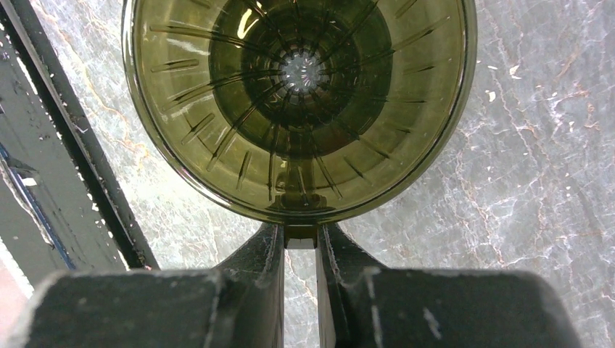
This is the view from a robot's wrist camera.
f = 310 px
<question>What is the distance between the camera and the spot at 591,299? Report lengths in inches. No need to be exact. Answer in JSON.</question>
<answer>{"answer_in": 13}</answer>
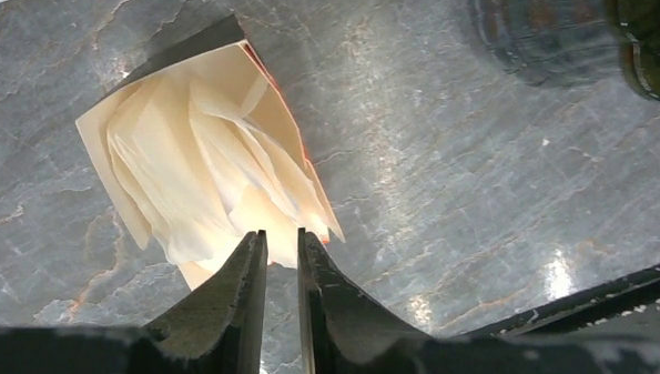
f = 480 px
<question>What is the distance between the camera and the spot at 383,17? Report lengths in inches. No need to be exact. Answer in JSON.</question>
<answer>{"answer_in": 11}</answer>
